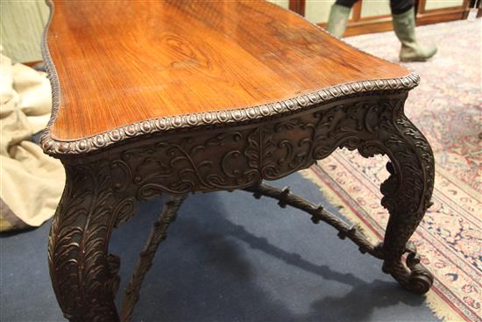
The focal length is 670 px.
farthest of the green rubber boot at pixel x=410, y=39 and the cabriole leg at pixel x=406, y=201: the green rubber boot
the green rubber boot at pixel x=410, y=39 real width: 0.09 m
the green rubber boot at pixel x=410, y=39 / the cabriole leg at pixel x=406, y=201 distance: 2.14 m
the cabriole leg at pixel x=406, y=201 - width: 0.15 m
